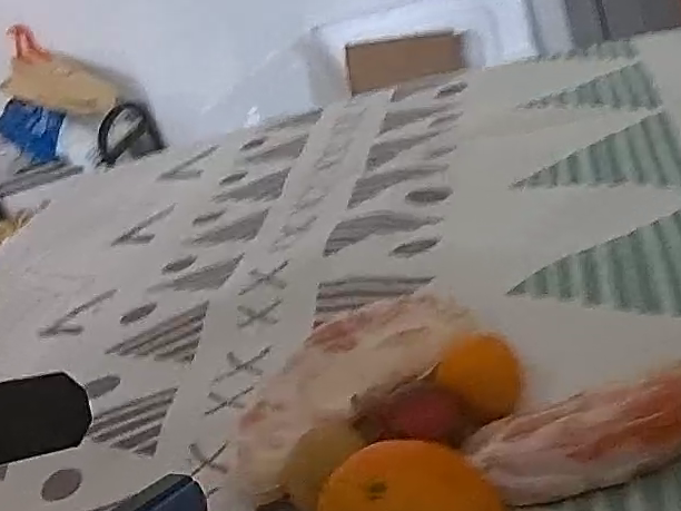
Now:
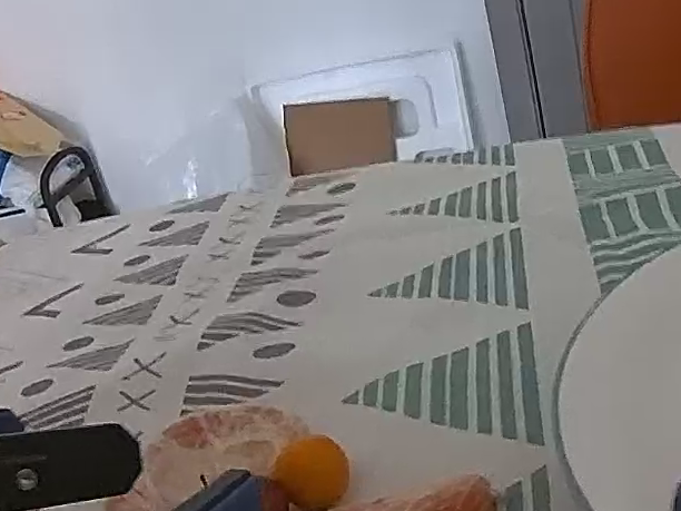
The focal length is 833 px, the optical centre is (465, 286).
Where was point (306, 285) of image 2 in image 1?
[437, 182]
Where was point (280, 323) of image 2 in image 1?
[416, 221]
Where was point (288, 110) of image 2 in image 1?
[349, 50]
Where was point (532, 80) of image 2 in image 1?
[597, 4]
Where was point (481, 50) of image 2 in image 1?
out of view
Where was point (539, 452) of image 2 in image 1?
out of view
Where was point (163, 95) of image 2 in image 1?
[218, 43]
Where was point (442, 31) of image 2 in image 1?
out of view
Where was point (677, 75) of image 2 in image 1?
out of view
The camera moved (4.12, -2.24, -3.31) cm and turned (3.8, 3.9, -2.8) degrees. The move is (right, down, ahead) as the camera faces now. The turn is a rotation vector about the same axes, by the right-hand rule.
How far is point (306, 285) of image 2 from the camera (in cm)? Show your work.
Same point in image 1: (437, 182)
Lens distortion: small
Without the rotation = (437, 182) rotated by (-3.8, -3.9, 2.8) degrees = (384, 235)
Disparity in x = 384 - 306 = 78 px
Pixels from centre = 384 - 465 = -81 px
Depth = (focal length * move right - pixels from centre * move ahead) / disparity = (833 * 4.12 - (-81) * (-3.31)) / 78 = (3431.96 - 268.11) / 78 = 3163.85 / 78 = 40.6 cm
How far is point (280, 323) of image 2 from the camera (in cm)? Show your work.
Same point in image 1: (416, 221)
Lens distortion: small
Without the rotation = (416, 221) rotated by (-3.8, -3.9, 2.8) degrees = (361, 272)
Disparity in x = 361 - 280 = 81 px
Pixels from centre = 361 - 465 = -104 px
Depth = (focal length * move right - pixels from centre * move ahead) / disparity = (833 * 4.12 - (-104) * (-3.31)) / 81 = (3431.96 - 344.24) / 81 = 3087.72 / 81 = 38.1 cm
